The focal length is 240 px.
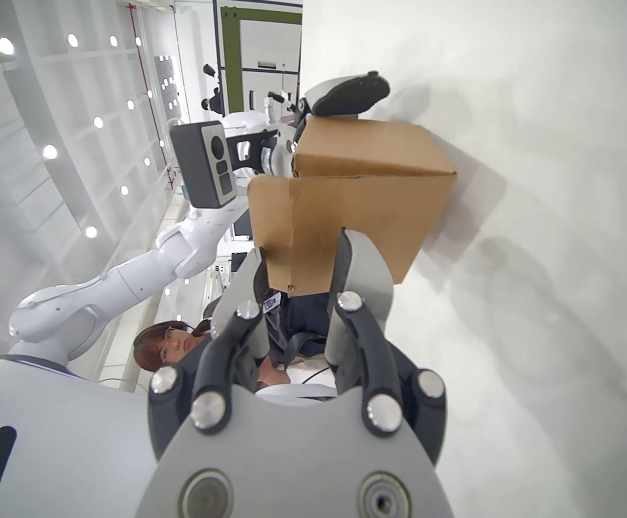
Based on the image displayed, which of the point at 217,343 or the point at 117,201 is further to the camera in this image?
the point at 117,201

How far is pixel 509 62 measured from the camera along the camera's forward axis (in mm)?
97

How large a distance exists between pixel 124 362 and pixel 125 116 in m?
5.146

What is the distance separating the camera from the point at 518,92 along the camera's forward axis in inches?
3.78

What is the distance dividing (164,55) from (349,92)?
25.384 feet

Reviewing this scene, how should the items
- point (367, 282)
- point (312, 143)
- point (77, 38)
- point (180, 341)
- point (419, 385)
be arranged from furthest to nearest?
point (77, 38) > point (180, 341) > point (312, 143) > point (367, 282) > point (419, 385)

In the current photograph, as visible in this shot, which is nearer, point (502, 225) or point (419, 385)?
point (419, 385)

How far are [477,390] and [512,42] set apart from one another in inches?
7.33

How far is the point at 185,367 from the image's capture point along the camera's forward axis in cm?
7.3

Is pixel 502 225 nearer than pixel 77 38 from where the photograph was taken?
Yes

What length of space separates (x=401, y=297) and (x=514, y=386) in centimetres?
10.4

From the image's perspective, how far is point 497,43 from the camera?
3.95 inches

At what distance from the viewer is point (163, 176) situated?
6.483 metres

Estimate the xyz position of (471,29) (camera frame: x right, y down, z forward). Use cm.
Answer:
(9.0, -11.8, 11.2)

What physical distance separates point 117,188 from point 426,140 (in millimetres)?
6363

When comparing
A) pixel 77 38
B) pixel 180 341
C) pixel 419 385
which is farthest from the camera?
pixel 77 38

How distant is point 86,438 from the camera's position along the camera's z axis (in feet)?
0.875

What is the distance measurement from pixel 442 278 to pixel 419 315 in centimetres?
4.4

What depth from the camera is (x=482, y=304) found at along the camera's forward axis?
0.127 meters

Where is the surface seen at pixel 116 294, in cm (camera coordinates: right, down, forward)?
(-37.7, 9.3, 45.4)

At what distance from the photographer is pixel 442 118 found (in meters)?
0.143

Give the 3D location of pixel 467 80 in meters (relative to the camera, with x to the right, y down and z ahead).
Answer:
(0.091, -0.094, 0.122)

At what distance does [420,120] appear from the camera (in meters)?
0.162
